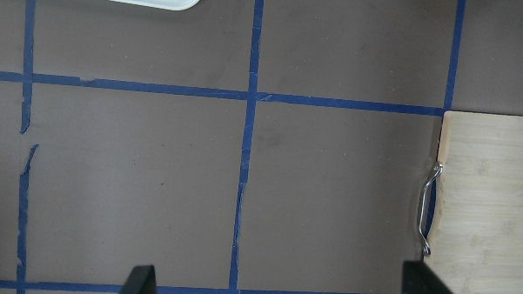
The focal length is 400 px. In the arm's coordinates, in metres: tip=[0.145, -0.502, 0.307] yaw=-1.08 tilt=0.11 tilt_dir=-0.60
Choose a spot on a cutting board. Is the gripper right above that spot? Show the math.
Cutting board: pixel (475, 238)
Spot straight below the gripper: (231, 160)
Gap right in the picture ≈ 0.297 m
Gap up in the picture ≈ -0.108 m
Picture right, in the arm's axes = (cos(yaw), sin(yaw)) = (cos(-1.08), sin(-1.08)) = (0.471, -0.882)
Picture up, in the arm's axes = (-sin(yaw), cos(yaw)) = (0.882, 0.471)
Move = gap right × picture right + gap up × picture up = 0.297 × (0.471, -0.882) + (-0.108) × (0.882, 0.471) = (0.045, -0.313) m
Target = tip + move = (0.145, -0.502) + (0.045, -0.313) = (0.190, -0.815) m
Distance to move = √(0.045² + (-0.313)²) = 0.316 m
Lined up (within 0.02 m)? 0.316 ≥ 0.02, so no
